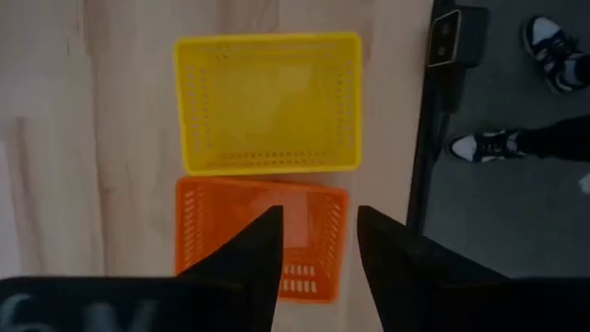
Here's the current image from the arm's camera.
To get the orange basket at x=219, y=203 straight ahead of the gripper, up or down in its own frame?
down
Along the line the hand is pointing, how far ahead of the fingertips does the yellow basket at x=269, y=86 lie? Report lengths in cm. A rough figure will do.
21
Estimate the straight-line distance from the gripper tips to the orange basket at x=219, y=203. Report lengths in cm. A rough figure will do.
23
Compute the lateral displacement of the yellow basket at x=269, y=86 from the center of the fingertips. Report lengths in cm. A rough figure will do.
4 to the left
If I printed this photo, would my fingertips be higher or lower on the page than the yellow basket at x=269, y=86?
lower
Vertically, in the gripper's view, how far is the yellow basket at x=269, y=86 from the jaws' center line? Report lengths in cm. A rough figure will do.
3 up
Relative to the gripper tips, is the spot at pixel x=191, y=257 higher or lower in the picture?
lower
